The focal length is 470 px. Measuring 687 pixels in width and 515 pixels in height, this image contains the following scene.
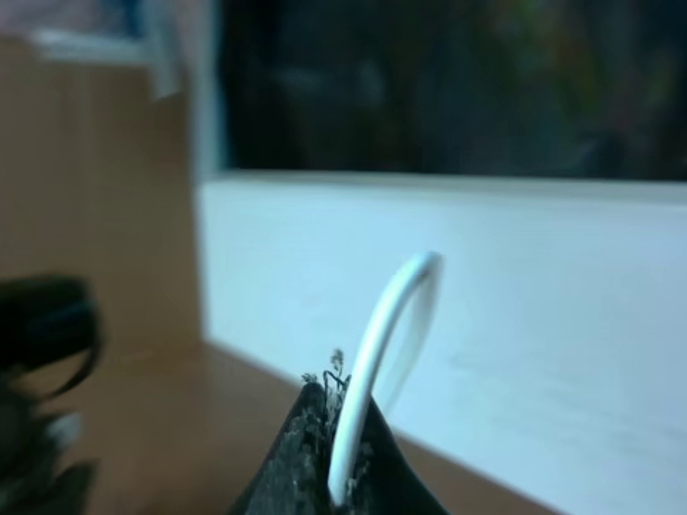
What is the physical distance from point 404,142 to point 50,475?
1.845ft

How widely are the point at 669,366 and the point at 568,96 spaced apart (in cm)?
29.8

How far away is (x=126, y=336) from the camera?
928 mm

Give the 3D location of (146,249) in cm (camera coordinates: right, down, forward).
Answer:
(-40.4, -1.6, 93.4)

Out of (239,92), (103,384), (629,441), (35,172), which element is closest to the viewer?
(629,441)

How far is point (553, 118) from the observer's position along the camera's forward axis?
21.15 inches

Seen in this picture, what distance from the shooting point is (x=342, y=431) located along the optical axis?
0.073 m

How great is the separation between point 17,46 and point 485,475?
0.968 meters

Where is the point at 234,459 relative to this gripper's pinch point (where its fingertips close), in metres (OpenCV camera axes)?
(-0.148, 0.247, 0.543)

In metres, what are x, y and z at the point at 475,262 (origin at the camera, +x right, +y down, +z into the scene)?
(0.161, 0.006, 0.575)

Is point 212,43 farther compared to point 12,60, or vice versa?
point 212,43

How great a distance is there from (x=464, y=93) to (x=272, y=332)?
0.533 meters

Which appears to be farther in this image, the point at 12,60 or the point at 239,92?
the point at 239,92

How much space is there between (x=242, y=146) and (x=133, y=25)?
302 mm

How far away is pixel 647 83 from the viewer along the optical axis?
0.475 metres

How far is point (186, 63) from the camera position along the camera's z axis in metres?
0.935

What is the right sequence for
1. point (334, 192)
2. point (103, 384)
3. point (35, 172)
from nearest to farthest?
1. point (334, 192)
2. point (35, 172)
3. point (103, 384)

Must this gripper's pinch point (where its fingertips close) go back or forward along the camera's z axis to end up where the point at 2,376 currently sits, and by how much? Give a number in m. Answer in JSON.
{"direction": "forward", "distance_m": 0.220}

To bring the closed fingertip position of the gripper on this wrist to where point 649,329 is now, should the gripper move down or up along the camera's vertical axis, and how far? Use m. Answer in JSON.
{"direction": "down", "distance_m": 0.035}

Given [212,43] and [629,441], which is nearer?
[629,441]

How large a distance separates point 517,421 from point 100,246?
0.772m

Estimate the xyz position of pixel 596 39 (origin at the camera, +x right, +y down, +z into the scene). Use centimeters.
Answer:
(26.6, -23.0, 49.6)

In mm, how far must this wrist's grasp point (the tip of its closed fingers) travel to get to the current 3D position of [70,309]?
334

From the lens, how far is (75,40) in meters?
0.795

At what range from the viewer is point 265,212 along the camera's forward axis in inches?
33.43

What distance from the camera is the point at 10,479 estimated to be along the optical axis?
30.6 cm

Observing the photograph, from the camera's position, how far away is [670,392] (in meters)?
0.453
